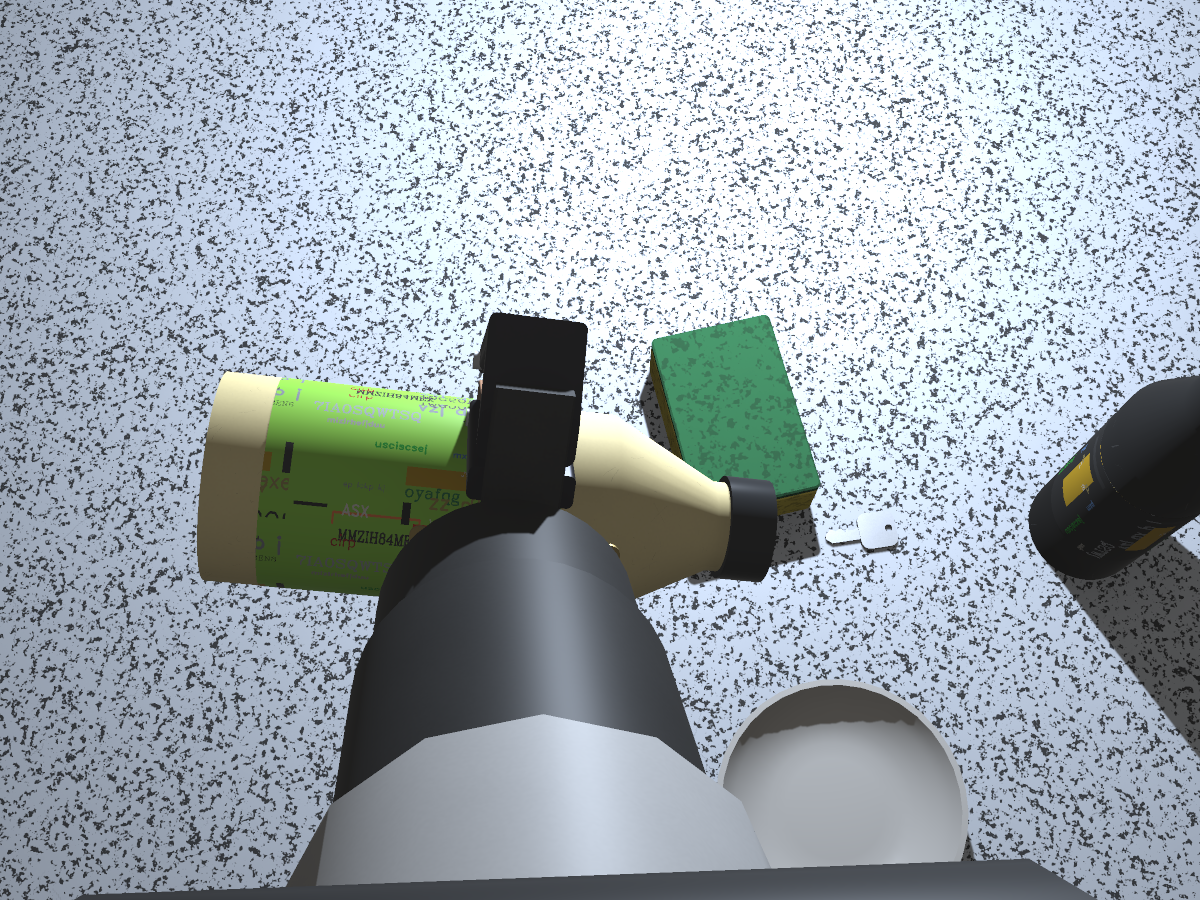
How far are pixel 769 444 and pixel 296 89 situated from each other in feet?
1.230

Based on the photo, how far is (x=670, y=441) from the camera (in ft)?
2.460

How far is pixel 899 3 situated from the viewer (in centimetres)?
85.8

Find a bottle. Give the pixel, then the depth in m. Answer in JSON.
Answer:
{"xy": [403, 466], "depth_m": 0.355}

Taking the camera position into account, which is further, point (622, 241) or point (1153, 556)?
point (622, 241)

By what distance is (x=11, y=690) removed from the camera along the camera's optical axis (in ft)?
2.342

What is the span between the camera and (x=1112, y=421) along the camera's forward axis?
628 mm

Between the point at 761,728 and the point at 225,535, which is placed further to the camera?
the point at 761,728

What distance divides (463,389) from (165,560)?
0.188 meters

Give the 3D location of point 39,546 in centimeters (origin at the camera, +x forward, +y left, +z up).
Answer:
(74.0, 30.6, -5.3)

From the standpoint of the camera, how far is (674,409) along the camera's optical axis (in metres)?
0.723

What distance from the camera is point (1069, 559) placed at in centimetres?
71.3

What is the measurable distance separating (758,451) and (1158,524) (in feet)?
0.651

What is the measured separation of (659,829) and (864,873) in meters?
0.031

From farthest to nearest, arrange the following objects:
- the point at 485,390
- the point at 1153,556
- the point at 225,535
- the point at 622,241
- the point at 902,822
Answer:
the point at 622,241 → the point at 1153,556 → the point at 902,822 → the point at 225,535 → the point at 485,390

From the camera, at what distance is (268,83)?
0.840m

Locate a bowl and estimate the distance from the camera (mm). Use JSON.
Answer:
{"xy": [846, 779], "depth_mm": 693}

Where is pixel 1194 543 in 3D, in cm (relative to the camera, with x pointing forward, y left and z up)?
(73.8, -32.4, -5.1)

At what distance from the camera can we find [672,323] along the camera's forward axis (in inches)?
30.86
